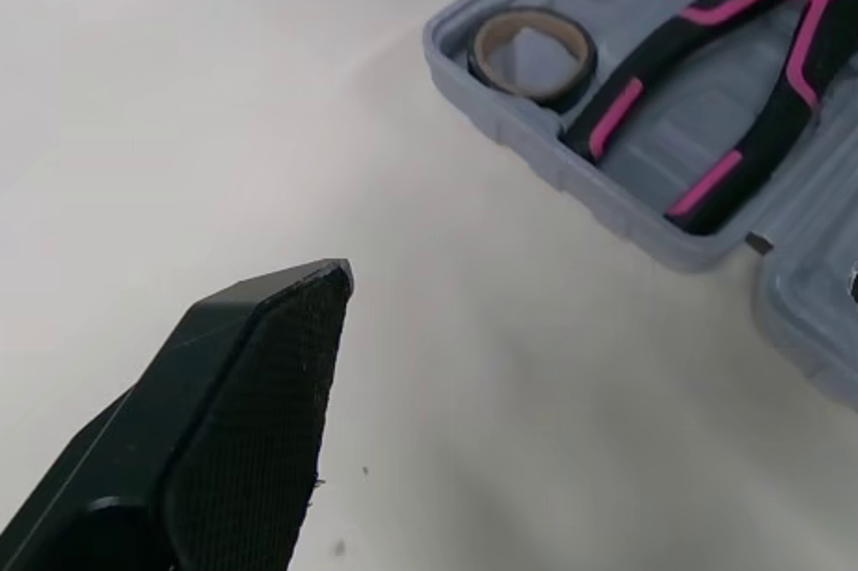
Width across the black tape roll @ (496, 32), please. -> Around 42 mm.
